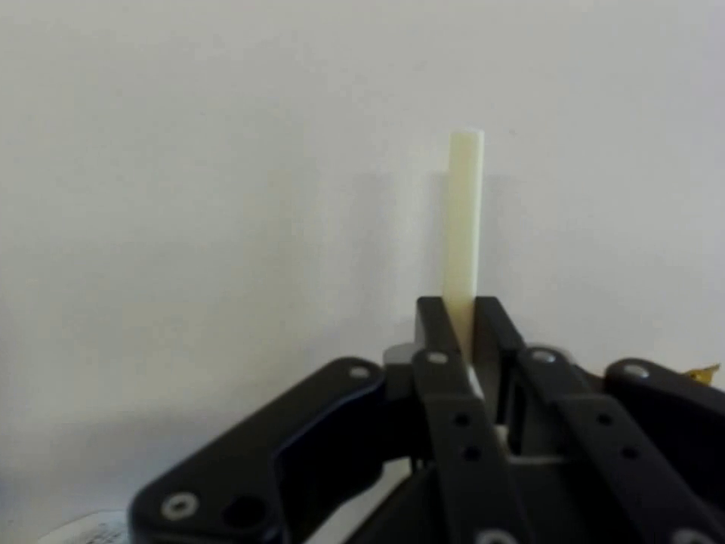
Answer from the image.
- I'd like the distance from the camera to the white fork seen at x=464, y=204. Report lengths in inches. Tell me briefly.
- It's about 6.5 in away.
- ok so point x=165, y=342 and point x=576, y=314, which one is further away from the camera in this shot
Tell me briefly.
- Point x=576, y=314 is the farther one.
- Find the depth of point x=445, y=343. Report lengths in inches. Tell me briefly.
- 5.4 in or so.
